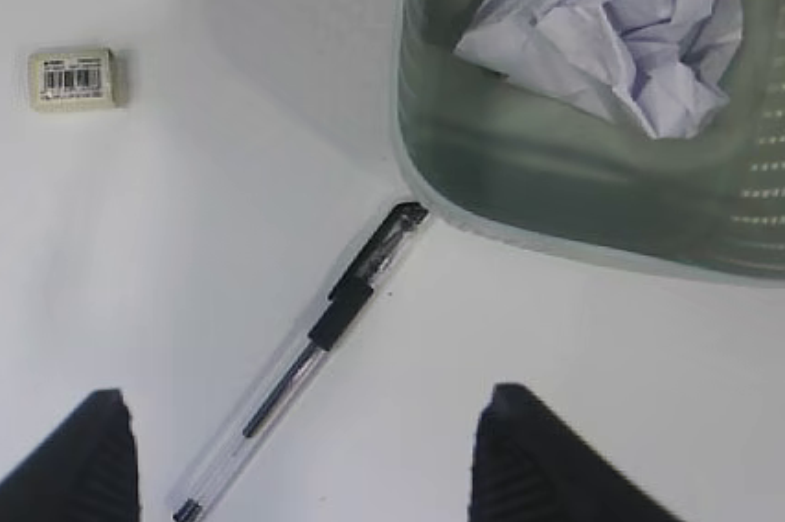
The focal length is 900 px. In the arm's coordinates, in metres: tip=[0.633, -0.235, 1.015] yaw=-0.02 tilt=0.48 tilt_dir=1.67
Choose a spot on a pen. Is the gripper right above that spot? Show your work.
Pen: pixel (304, 361)
Spot straight below the gripper: (321, 317)
Gap right in the image ≈ -0.007 m
Gap up in the image ≈ -0.017 m
Image right, in the arm's axes = (cos(yaw), sin(yaw)) = (cos(-0.02), sin(-0.02)) = (1.000, -0.020)
Image up, in the arm's axes = (-sin(yaw), cos(yaw)) = (0.020, 1.000)
Move = gap right × image right + gap up × image up = -0.007 × (1.000, -0.020) + (-0.017) × (0.020, 1.000) = (-0.007, -0.017) m
New position = tip + move = (0.633, -0.235) + (-0.007, -0.017) = (0.626, -0.252) m
Distance to move = √((-0.007)² + (-0.017)²) = 0.018 m
Lined up (within 0.02 m)? 0.018 < 0.02, so yes
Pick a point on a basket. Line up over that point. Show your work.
Basket: pixel (580, 195)
Spot straight below the gripper: (321, 317)
Gap right in the image ≈ 0.100 m
Gap up in the image ≈ 0.047 m
Image right, in the arm's axes = (cos(yaw), sin(yaw)) = (cos(-0.02), sin(-0.02)) = (1.000, -0.020)
Image up, in the arm's axes = (-sin(yaw), cos(yaw)) = (0.020, 1.000)
Move = gap right × image right + gap up × image up = 0.100 × (1.000, -0.020) + 0.047 × (0.020, 1.000) = (0.101, 0.045) m
New position = tip + move = (0.633, -0.235) + (0.101, 0.045) = (0.734, -0.190) m
Distance to move = √(0.101² + 0.045²) = 0.111 m
Already lined up (within 0.02 m)? 0.111 ≥ 0.02, so no
